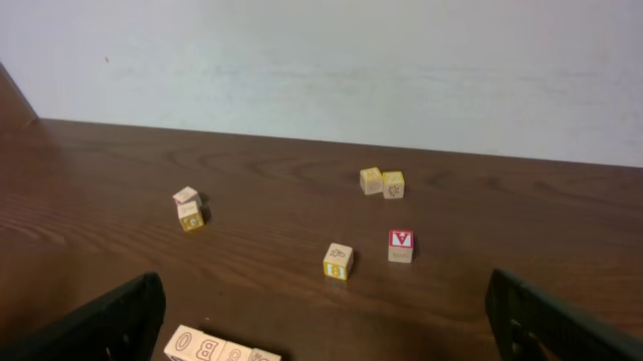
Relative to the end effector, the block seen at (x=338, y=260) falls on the right.
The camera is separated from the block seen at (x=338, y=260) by 40 cm.
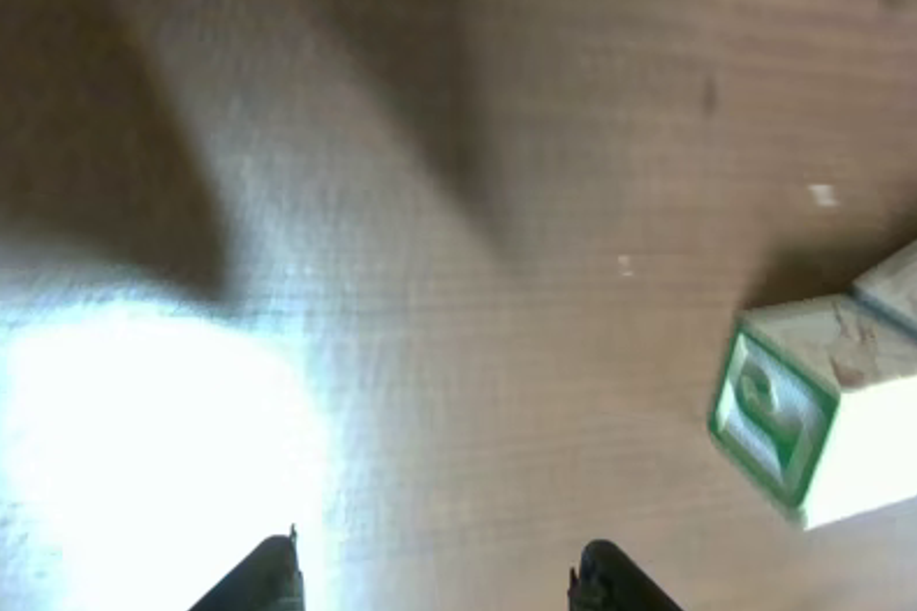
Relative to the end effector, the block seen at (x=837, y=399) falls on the right.
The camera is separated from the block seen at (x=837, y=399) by 13 cm.
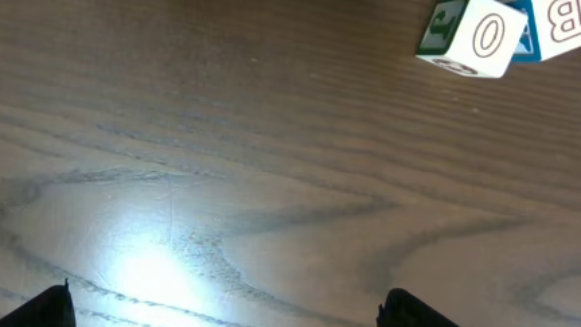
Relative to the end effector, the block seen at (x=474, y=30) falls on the right.
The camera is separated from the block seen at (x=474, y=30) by 19 cm.
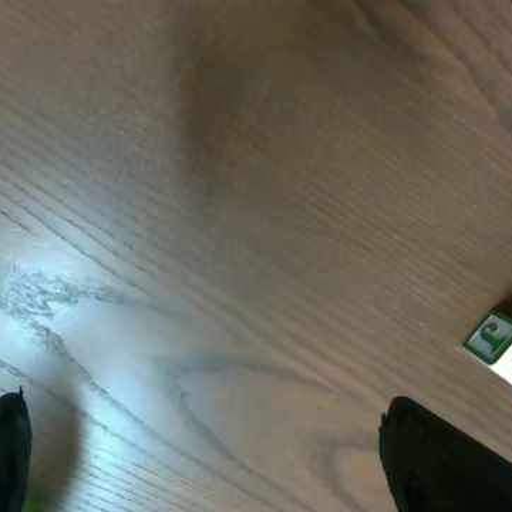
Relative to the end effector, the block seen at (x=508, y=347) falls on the right.
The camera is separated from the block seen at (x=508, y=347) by 26 cm.
